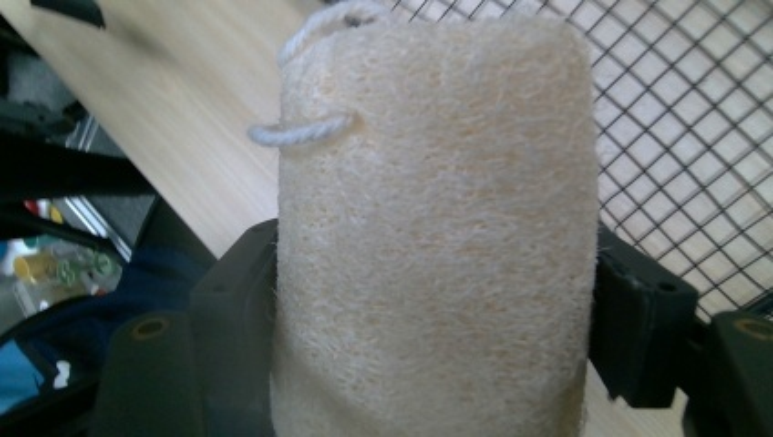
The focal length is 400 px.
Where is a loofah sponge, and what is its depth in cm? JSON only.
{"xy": [438, 228], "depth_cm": 6.2}
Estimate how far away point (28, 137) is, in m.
0.404
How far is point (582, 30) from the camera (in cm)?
19.4
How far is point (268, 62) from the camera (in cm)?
26.3
